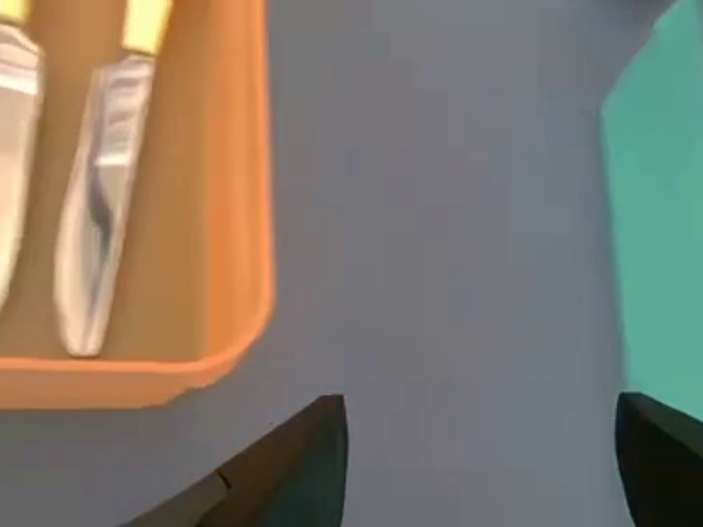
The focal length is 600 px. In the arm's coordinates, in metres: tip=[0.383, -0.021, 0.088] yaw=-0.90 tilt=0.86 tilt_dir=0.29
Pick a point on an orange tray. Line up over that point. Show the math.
Orange tray: pixel (193, 301)
Where the gripper would land: (336, 499)
Gap right in the image ≈ -0.051 m
Gap up in the image ≈ 0.058 m
Image right, in the arm's axes = (cos(yaw), sin(yaw)) = (cos(-0.90), sin(-0.90)) = (0.622, -0.783)
Image up, in the arm's axes = (-sin(yaw), cos(yaw)) = (0.783, 0.622)
Move = gap right × image right + gap up × image up = -0.051 × (0.622, -0.783) + 0.058 × (0.783, 0.622) = (0.014, 0.076) m
Target = tip + move = (0.383, -0.021) + (0.014, 0.076) = (0.397, 0.055) m
Distance to move = √(0.014² + 0.076²) = 0.077 m
Lined up before the move (within 0.02 m)? 0.077 ≥ 0.02, so no
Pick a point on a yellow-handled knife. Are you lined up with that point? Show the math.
Yellow-handled knife: pixel (96, 211)
Where the gripper would land: (336, 499)
Gap right in the image ≈ -0.083 m
Gap up in the image ≈ 0.079 m
Image right, in the arm's axes = (cos(yaw), sin(yaw)) = (cos(-0.90), sin(-0.90)) = (0.622, -0.783)
Image up, in the arm's axes = (-sin(yaw), cos(yaw)) = (0.783, 0.622)
Move = gap right × image right + gap up × image up = -0.083 × (0.622, -0.783) + 0.079 × (0.783, 0.622) = (0.010, 0.114) m
Target = tip + move = (0.383, -0.021) + (0.010, 0.114) = (0.393, 0.093) m
Distance to move = √(0.010² + 0.114²) = 0.114 m
Lined up (within 0.02 m)? 0.114 ≥ 0.02, so no
